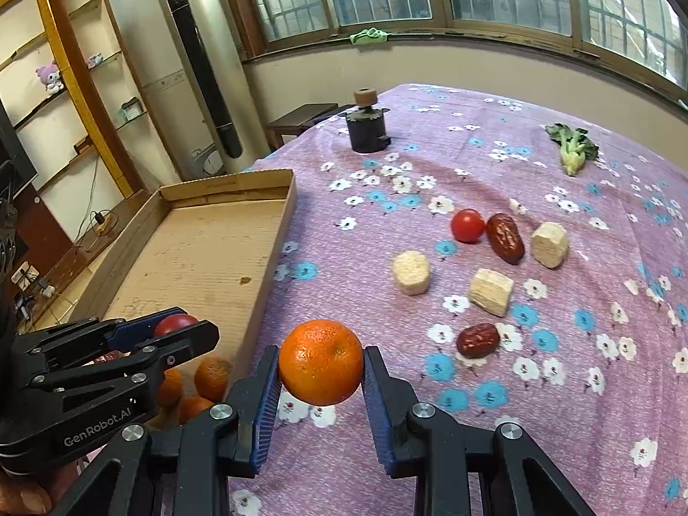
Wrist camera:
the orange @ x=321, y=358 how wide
0.032 metres.

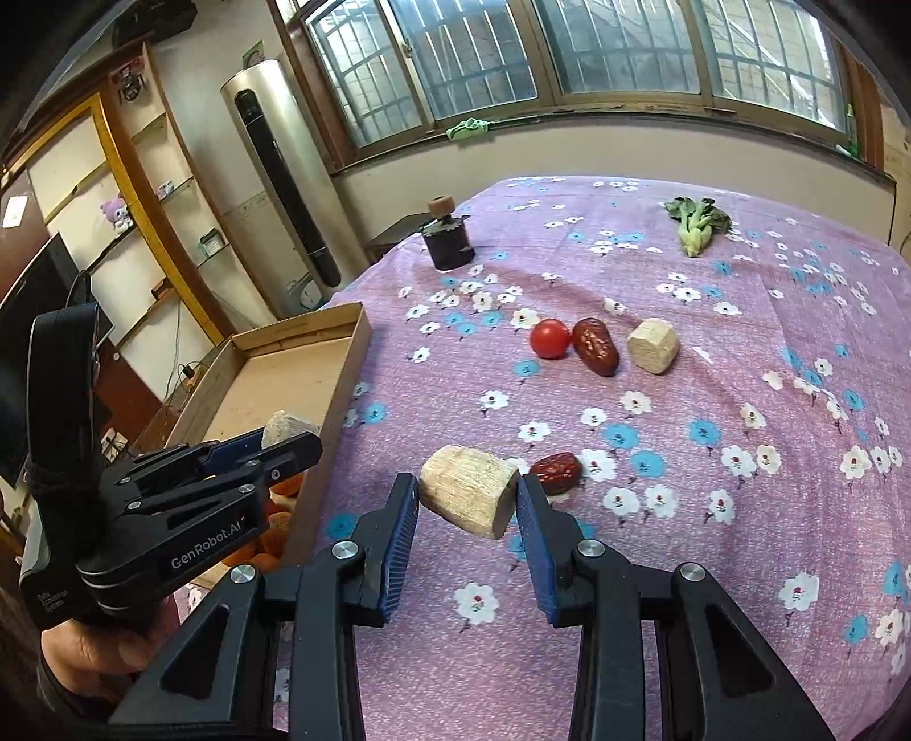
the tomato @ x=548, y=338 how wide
0.031 metres.

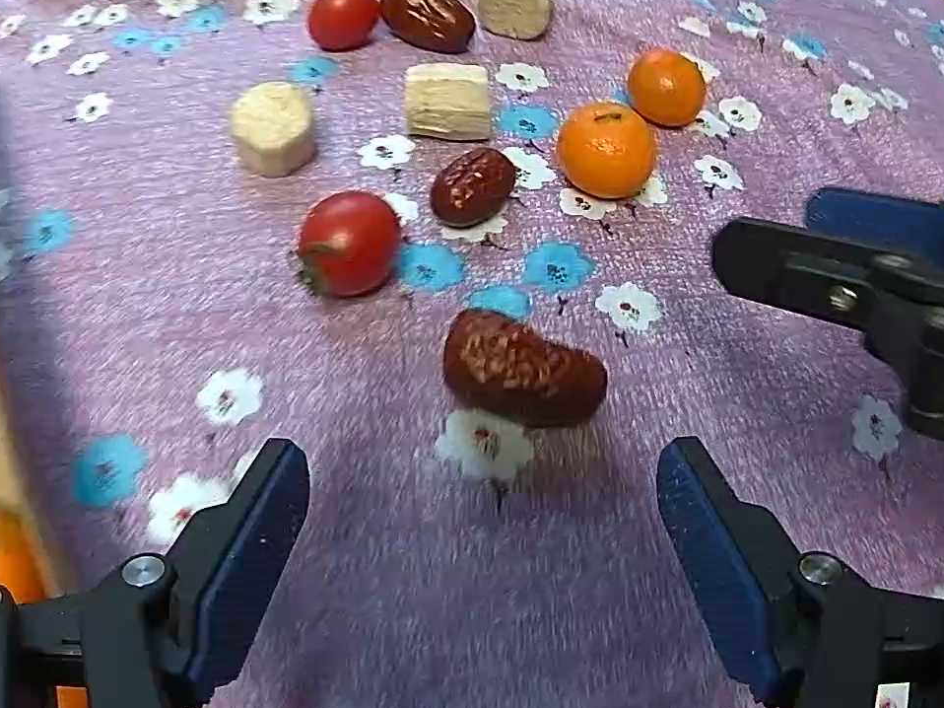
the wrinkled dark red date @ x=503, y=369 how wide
0.024 metres.

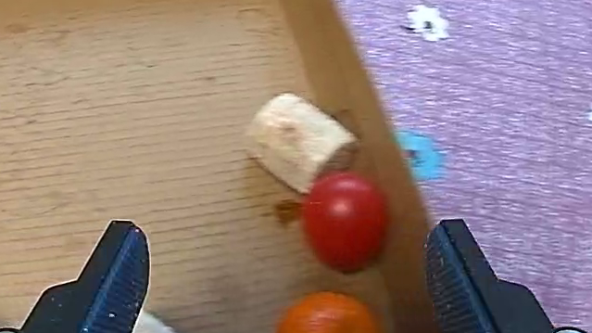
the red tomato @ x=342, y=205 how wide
0.028 metres.

